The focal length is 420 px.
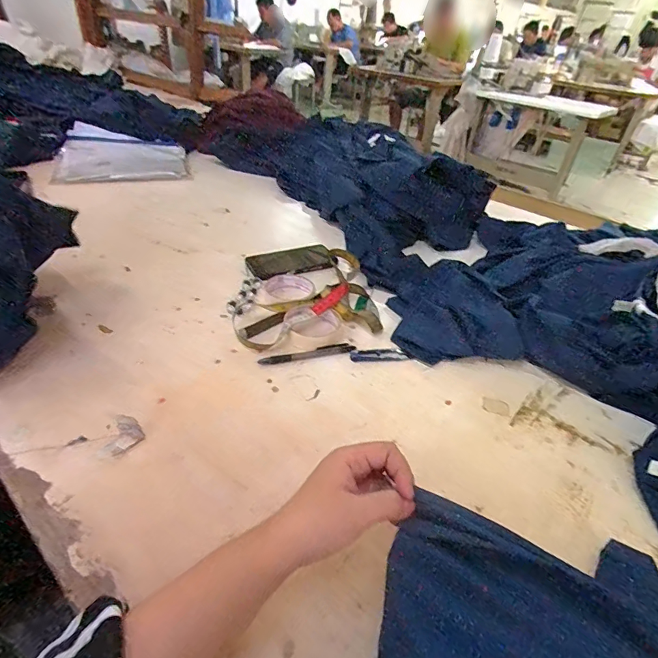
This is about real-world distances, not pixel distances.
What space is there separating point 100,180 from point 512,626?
1.145 metres

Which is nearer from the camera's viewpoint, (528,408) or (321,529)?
(321,529)

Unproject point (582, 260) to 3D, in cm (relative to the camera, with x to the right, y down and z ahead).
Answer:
(44.2, -12.0, 72.8)

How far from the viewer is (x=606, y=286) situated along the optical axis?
2.217 ft

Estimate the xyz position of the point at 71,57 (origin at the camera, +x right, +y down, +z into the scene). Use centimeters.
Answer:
(-127.5, -134.2, 206.9)

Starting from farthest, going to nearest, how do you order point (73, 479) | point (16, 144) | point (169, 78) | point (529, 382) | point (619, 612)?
point (169, 78)
point (16, 144)
point (529, 382)
point (73, 479)
point (619, 612)

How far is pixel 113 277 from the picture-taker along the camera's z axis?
69.9 cm

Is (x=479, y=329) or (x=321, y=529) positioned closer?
(x=321, y=529)

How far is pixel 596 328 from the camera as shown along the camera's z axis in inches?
21.82

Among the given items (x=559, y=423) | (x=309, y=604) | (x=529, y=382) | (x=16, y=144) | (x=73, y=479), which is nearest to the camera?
(x=309, y=604)

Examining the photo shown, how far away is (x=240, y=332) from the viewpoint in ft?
1.954

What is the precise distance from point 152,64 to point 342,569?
255.4 centimetres

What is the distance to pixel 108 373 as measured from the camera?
517mm

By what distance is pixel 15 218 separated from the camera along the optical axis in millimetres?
489

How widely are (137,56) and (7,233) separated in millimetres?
2118

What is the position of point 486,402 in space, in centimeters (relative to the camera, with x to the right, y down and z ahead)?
(20.2, 9.4, 53.6)

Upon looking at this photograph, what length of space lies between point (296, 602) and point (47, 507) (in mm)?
246

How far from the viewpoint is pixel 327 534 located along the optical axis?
0.281m

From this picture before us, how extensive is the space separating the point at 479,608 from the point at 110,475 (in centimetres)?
34.9

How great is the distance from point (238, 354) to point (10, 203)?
316 millimetres

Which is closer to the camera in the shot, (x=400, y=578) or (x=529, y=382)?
(x=400, y=578)

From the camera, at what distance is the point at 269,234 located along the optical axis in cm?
105.4

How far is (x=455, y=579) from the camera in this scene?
29.5 centimetres
